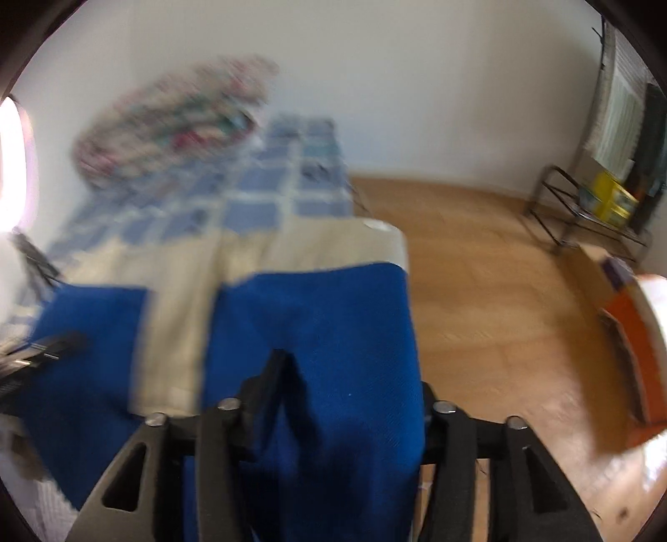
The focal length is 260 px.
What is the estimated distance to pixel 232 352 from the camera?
140 millimetres

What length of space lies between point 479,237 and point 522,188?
0.769 meters

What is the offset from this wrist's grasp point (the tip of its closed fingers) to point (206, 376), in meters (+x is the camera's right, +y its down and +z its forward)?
(-0.074, 0.015, 0.006)

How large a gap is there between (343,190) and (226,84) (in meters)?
0.456

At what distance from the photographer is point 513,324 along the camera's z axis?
27.08 inches

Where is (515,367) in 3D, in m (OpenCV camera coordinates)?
(0.543, 0.230, 0.592)

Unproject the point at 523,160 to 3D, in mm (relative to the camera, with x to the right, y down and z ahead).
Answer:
(1149, -757, 1081)

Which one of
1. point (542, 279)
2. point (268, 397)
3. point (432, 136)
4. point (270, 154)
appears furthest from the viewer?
point (432, 136)

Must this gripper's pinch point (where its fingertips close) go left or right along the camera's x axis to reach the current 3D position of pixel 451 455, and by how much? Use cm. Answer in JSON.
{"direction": "right", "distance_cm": 3.0}

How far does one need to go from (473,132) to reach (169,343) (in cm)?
149.9

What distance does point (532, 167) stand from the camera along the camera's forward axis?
1.095 m

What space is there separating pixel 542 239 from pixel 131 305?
1.585 m

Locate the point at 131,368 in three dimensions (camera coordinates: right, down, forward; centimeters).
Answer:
(-13.4, 5.4, 13.2)

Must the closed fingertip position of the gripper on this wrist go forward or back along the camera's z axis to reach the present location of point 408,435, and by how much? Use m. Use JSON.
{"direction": "back", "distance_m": 0.060}

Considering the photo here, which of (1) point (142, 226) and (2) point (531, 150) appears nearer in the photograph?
(1) point (142, 226)

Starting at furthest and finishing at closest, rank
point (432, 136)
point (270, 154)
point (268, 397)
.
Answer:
point (432, 136)
point (270, 154)
point (268, 397)

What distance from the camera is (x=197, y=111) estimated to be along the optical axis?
1.772 feet

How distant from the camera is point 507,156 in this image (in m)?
1.093

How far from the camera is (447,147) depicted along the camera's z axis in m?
1.124

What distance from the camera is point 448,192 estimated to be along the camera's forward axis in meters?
1.188

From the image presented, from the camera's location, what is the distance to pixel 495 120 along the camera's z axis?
942 millimetres

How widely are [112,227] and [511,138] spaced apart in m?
1.770

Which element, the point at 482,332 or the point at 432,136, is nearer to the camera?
the point at 482,332

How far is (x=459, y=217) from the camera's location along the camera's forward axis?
1045mm

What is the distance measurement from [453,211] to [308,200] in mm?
856

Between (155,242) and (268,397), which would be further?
(155,242)

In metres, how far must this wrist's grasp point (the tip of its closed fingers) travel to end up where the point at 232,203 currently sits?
0.473
